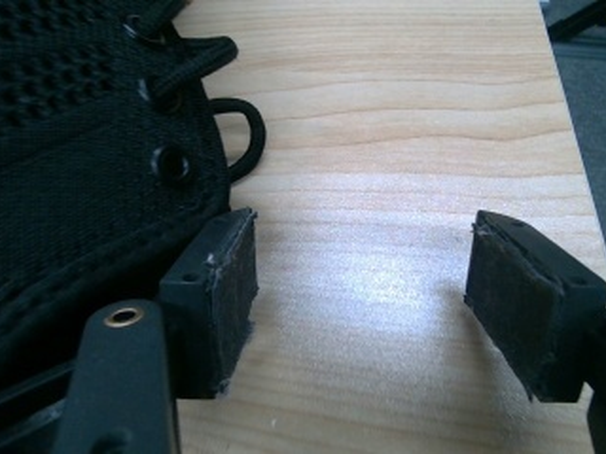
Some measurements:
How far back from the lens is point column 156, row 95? 122 millimeters
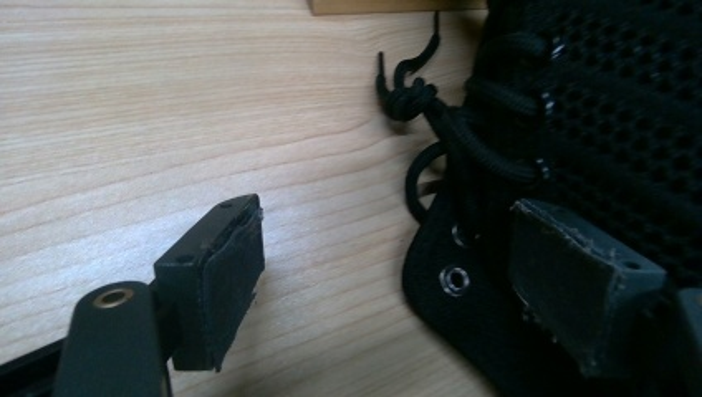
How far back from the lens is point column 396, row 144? 148 millimeters
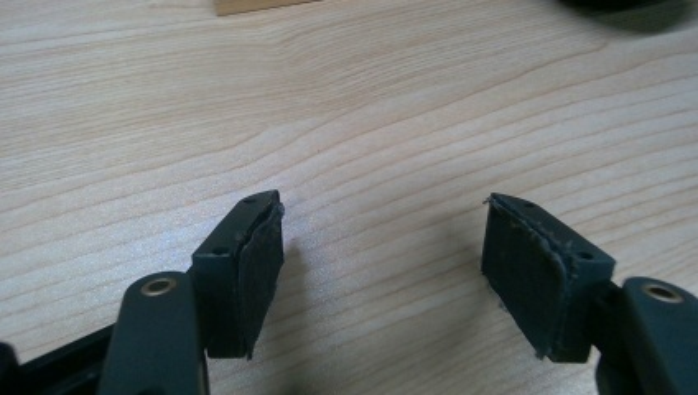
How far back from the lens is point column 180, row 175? 124 millimeters
